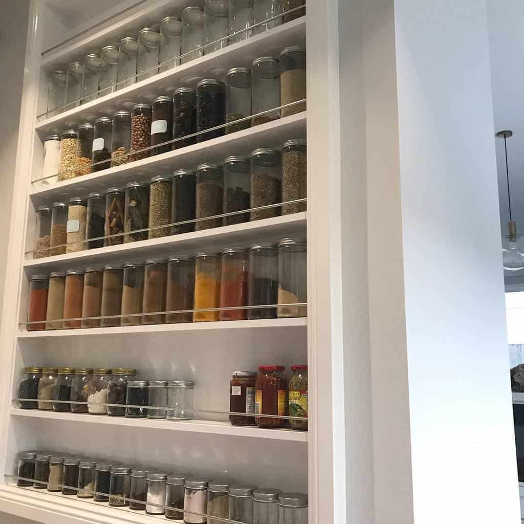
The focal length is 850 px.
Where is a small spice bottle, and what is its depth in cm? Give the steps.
Location: (236, 189)
Opposite edges: (235, 223), (237, 156)
Size in the image = √((237 - 235)² + (223 - 156)²) = 67 px
True size ≈ 15.2 cm
Depth = focal length × true size / size in the image = 850 × 15.2 / 67 = 192.8 cm
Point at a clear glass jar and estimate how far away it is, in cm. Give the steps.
Location: (263, 281)
Opposite edges: (261, 318), (264, 243)
Size in the image = √((264 - 261)² + (318 - 243)²) = 75 px
True size ≈ 16.1 cm
Depth = focal length × true size / size in the image = 850 × 16.1 / 75 = 182.5 cm
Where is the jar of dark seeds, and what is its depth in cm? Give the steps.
Location: (265, 182)
Opposite edges: (265, 148), (265, 218)
Size in the image = 218 - 148 = 70 px
True size ≈ 15.2 cm
Depth = focal length × true size / size in the image = 850 × 15.2 / 70 = 184.6 cm
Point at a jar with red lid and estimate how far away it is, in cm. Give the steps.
Location: (270, 396)
Opposite edges: (269, 427), (270, 366)
Size in the image = √((270 - 269)² + (427 - 366)²) = 61 px
True size ≈ 12.7 cm
Depth = focal length × true size / size in the image = 850 × 12.7 / 61 = 177.0 cm
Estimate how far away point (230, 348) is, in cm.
195.7
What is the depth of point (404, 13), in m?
1.741
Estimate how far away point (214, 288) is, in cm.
191.2
